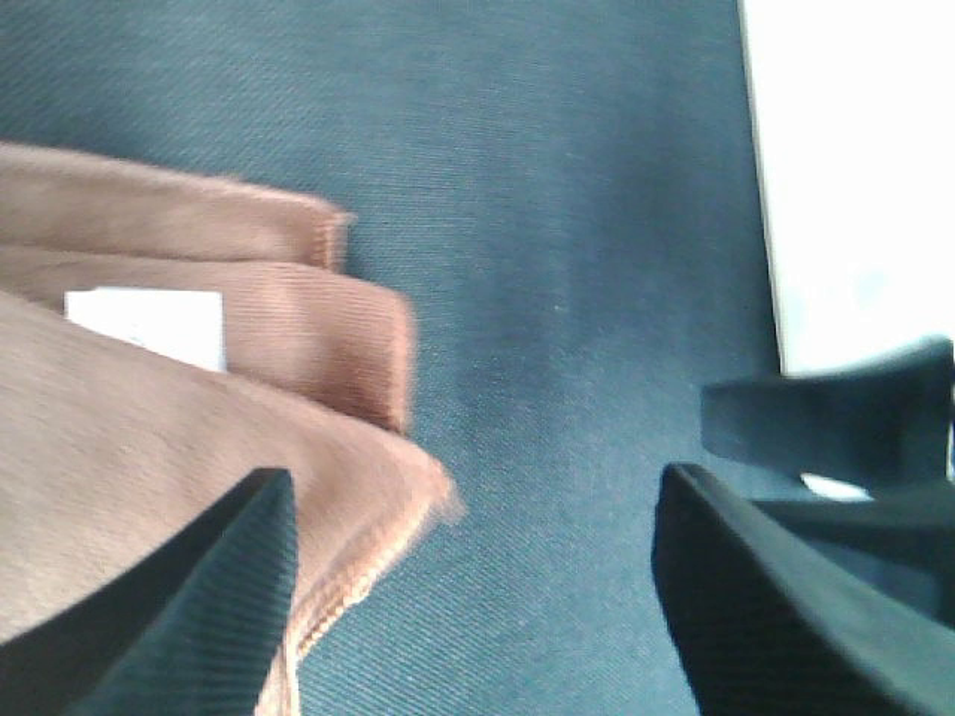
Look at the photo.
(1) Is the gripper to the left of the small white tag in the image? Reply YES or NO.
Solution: NO.
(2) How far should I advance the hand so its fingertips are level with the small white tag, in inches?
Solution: Roughly 3.5 inches.
